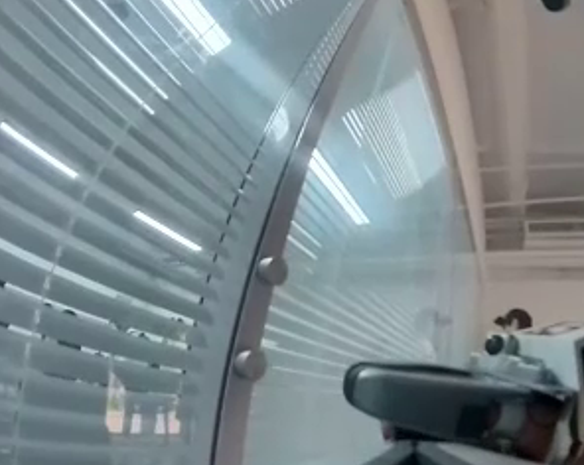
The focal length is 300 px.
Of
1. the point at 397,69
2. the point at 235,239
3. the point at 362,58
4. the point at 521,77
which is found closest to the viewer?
the point at 235,239

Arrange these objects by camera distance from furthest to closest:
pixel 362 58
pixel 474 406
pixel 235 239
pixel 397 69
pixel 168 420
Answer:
pixel 397 69 → pixel 362 58 → pixel 235 239 → pixel 168 420 → pixel 474 406

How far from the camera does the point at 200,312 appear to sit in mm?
300

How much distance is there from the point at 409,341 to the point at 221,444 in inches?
25.26

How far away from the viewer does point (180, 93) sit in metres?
0.31

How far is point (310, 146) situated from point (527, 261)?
363.3 centimetres

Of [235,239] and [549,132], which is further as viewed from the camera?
[549,132]

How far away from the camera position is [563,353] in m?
0.12

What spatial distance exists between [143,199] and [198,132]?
3.74 inches

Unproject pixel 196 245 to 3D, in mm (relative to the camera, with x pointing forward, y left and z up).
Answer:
(311, 95, -11)

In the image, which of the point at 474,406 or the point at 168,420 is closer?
the point at 474,406

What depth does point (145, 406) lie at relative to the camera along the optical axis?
9.28 inches

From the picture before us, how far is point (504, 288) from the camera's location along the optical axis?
2.89m

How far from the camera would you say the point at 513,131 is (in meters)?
2.52

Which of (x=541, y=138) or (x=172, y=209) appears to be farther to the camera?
(x=541, y=138)

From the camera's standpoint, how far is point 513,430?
0.368 ft

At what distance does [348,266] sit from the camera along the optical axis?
1.761ft

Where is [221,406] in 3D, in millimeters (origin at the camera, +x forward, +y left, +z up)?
(286, 82, -174)

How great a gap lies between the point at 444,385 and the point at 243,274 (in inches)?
10.36

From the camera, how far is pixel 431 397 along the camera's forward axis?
0.388 feet

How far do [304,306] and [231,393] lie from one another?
0.17 metres

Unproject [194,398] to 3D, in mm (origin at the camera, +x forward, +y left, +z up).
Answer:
(270, 104, -154)

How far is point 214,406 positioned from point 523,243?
3.91 metres
